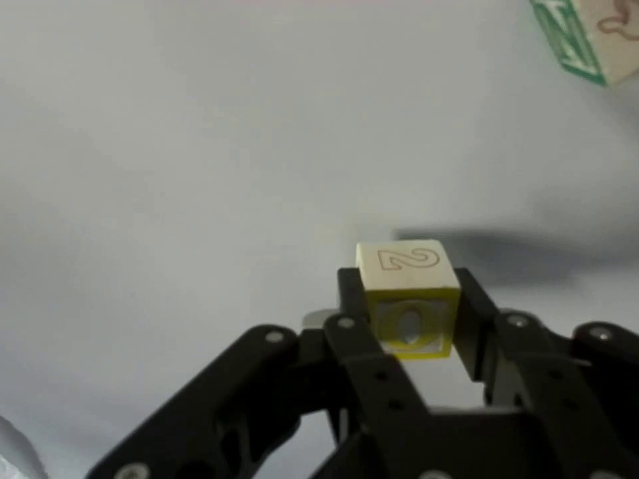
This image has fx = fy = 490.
Prompt: If you measured straight from point [390, 324] to point [294, 426] with a ruler, what would you get, in centimetres?
Response: 4.8 cm.

Prompt: How far does the camera sit from point [317, 247], in centimetres?
Response: 18.8 cm.

Prompt: In three-dimensional space, how far apart are point [508, 343] and point [317, 247], in centimetres?
Response: 8.8 cm.

Prompt: Out of point [294, 426] and point [390, 324], which is closer in?
Response: Point [294, 426].

Prompt: Report the depth value at point [508, 343]. Answer in centimetres.
Response: 11.6 cm.

Prompt: Calculate the distance from point [349, 121] to point [345, 183]. Answer in centimetres.
Response: 2.3 cm.

